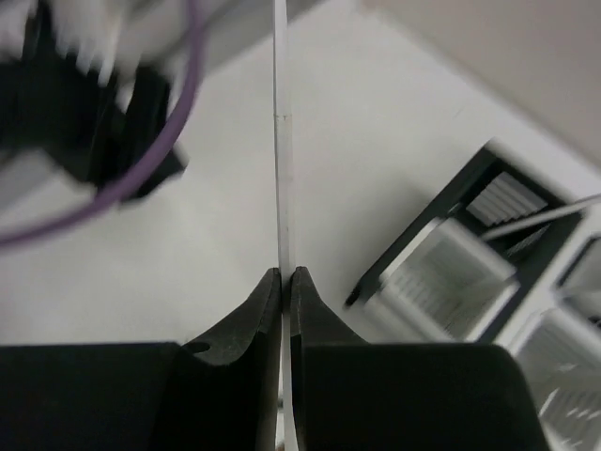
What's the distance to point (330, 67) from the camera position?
54.3 cm
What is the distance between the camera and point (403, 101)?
52.1 cm
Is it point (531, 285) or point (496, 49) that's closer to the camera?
point (531, 285)
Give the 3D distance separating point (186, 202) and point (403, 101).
32.8 cm
